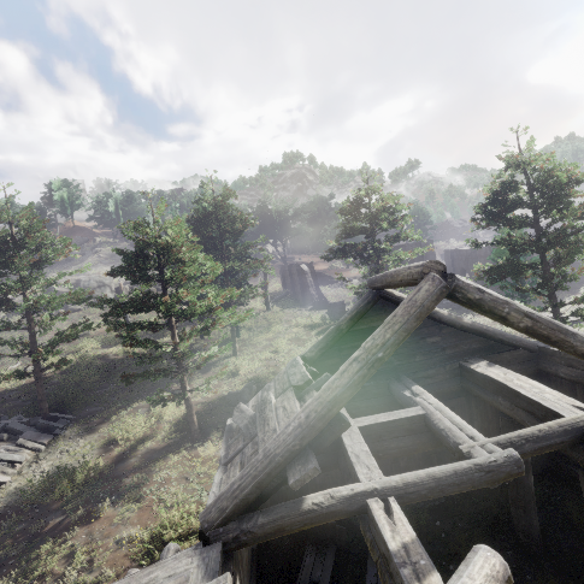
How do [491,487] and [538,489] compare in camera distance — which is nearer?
[491,487]

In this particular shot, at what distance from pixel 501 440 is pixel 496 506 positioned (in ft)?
19.0

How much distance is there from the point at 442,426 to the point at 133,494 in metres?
10.7

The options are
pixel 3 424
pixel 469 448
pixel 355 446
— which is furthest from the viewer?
pixel 3 424

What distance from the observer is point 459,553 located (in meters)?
9.87

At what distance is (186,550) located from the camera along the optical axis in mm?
5635

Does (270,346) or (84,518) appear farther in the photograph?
(270,346)

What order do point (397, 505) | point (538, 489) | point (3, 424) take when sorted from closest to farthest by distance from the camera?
point (397, 505) → point (538, 489) → point (3, 424)

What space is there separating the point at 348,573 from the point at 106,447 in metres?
11.6

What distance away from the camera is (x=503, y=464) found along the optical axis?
6.05 meters

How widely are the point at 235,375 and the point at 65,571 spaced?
12.7 m

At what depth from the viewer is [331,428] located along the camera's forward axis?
6.11 m

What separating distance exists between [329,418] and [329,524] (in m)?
5.83

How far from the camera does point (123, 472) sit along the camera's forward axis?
14764mm

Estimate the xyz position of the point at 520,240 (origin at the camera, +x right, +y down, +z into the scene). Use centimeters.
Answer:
(1067, -243, 1722)

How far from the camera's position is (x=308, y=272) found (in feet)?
133

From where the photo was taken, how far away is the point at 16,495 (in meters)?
14.8

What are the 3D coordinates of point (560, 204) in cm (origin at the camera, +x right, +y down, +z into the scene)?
(1087, -357, 1476)

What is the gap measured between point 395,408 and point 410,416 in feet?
9.25

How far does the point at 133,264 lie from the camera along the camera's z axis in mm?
14293

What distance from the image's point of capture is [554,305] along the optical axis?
48.4 ft

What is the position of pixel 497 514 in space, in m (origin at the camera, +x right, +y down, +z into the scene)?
(5.55, 5.92, 10.51)

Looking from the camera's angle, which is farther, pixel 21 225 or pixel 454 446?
pixel 21 225
